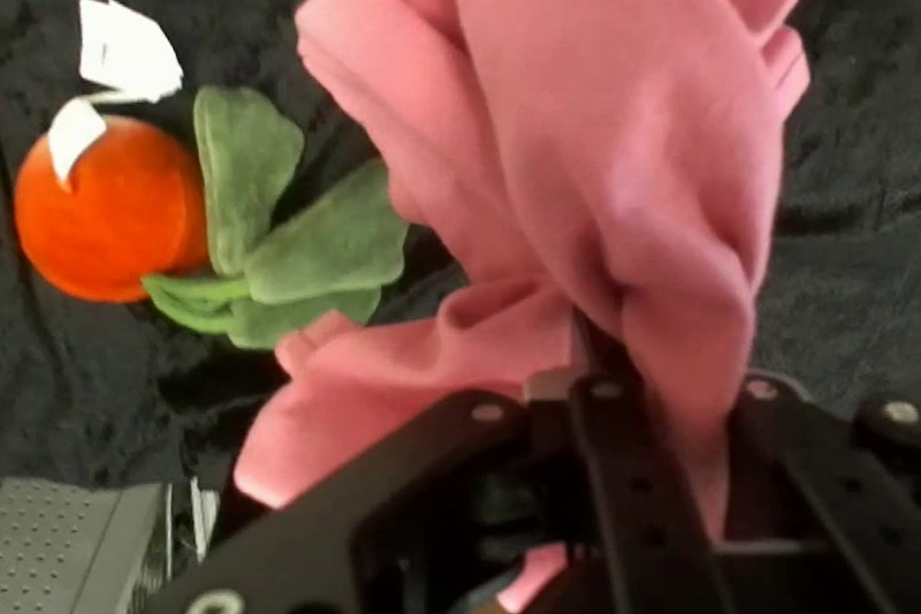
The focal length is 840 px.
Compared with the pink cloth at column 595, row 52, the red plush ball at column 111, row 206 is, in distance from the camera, farther.
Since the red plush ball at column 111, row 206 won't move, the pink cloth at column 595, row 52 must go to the left in the image to meet it.
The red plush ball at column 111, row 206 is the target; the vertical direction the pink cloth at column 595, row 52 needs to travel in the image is down.
